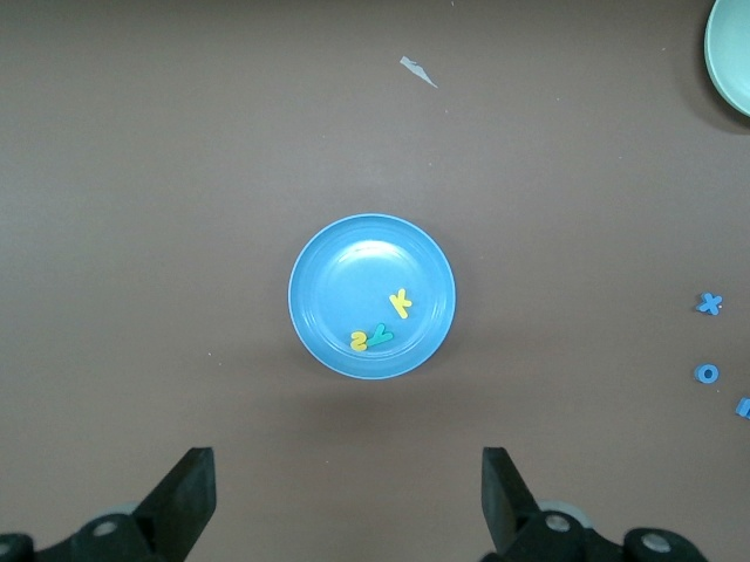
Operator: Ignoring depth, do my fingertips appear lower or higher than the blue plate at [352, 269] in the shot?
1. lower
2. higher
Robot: 1
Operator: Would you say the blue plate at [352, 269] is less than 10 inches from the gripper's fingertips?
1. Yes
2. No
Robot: 2
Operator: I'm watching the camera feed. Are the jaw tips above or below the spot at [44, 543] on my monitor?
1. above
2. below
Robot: 1
